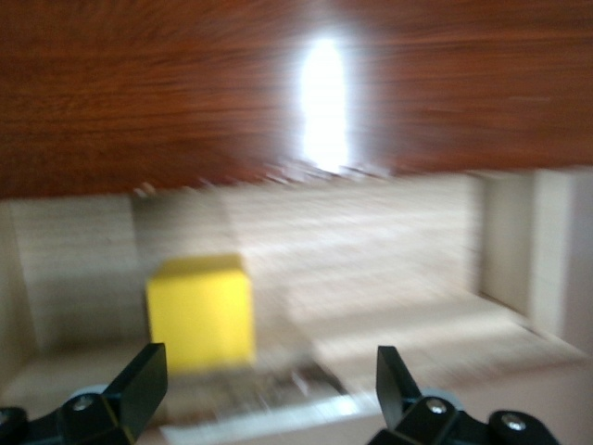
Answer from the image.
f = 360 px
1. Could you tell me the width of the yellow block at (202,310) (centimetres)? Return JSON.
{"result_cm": 5.8}
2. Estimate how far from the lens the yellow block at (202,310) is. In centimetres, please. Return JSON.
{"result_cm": 20.3}
